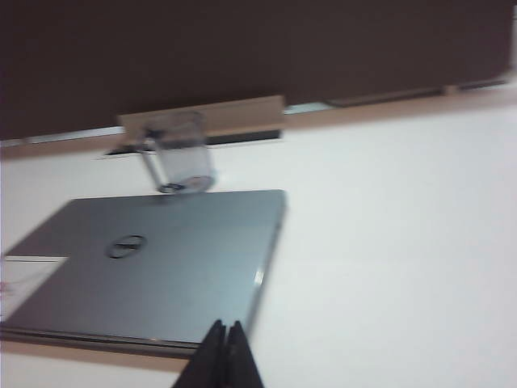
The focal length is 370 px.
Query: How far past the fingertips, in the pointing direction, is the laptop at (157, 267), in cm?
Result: approximately 20.7 centimetres
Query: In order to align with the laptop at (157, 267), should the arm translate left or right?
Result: left
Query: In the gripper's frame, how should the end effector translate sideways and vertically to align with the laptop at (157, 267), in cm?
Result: left by 10.0 centimetres, down by 17.0 centimetres
